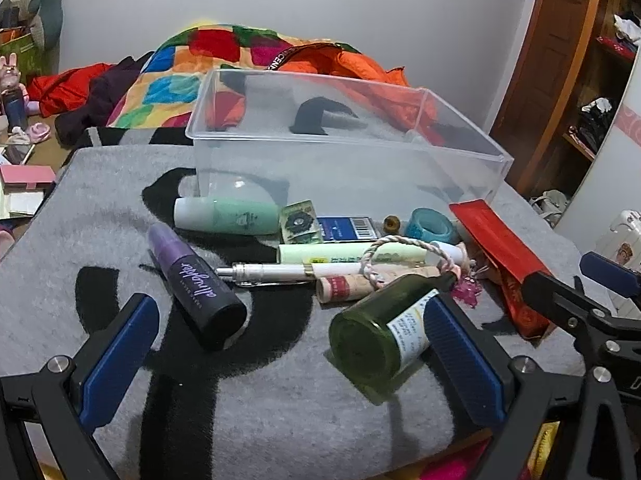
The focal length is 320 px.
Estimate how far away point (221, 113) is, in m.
0.333
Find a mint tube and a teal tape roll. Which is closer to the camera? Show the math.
Mint tube: pixel (229, 215), depth ≈ 21.1 cm
Teal tape roll: pixel (430, 222), depth ≈ 24.3 cm
Depths: 21.1 < 24.3
Closer to the camera: mint tube
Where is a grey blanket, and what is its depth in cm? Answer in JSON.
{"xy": [271, 404], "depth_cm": 12.7}
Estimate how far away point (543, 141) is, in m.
1.112
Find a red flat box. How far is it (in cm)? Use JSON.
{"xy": [499, 255], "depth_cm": 19.6}
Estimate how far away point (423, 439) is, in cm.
11.6
